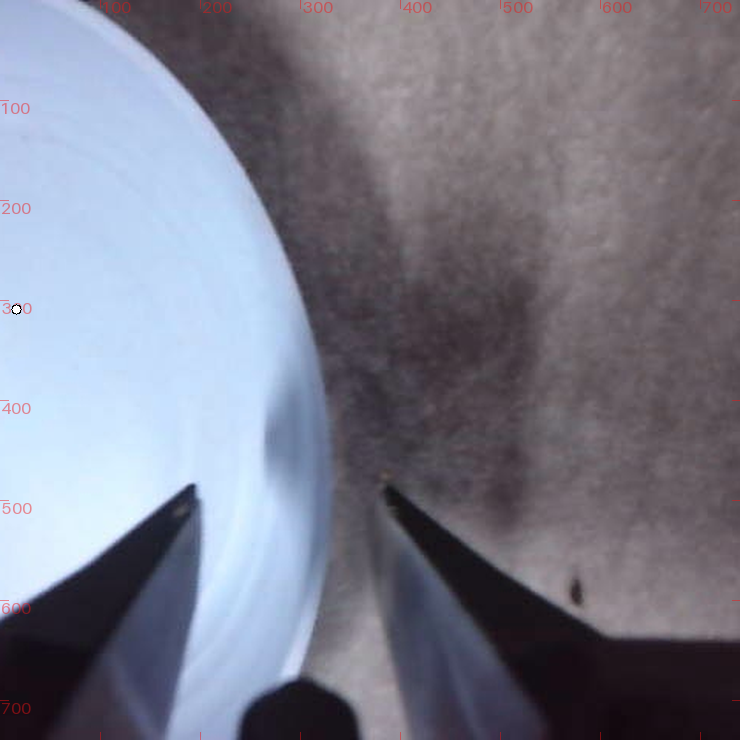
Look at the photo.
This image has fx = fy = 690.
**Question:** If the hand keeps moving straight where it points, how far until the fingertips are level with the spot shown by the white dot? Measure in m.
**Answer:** About 0.055 m

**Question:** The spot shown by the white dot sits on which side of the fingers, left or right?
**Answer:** Left

